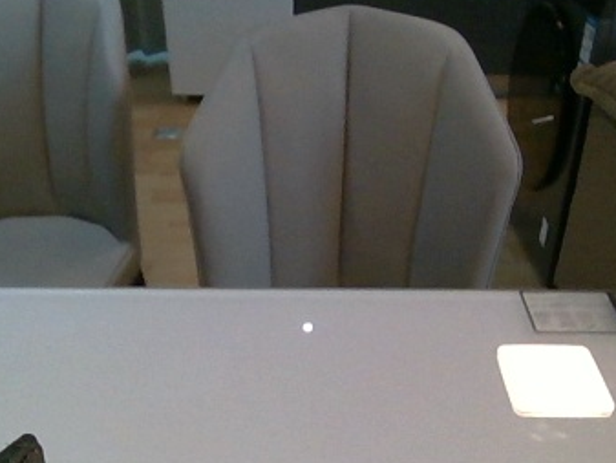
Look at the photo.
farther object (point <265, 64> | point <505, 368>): Point <265, 64>
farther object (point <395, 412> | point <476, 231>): Point <476, 231>
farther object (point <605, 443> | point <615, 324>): Point <615, 324>
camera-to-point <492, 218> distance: 95.3 cm
